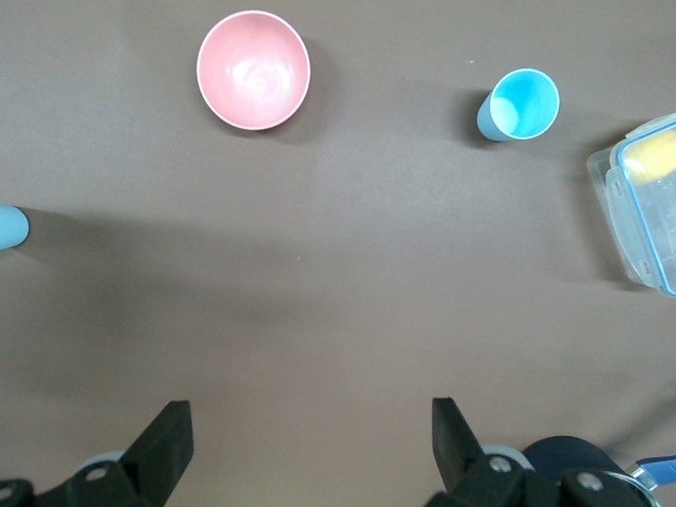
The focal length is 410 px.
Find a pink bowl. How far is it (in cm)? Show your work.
Location: (255, 71)
Edge pixels: (196, 70), (310, 70)
Size in the image = 310 - 196 = 114 px
Physical size ≈ 13.4 cm
Depth = focal length * physical size / size in the image = 410 * 13.4 / 114 = 48.2 cm
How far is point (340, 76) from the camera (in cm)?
52.9
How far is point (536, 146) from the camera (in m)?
0.54
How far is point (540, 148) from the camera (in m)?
0.54
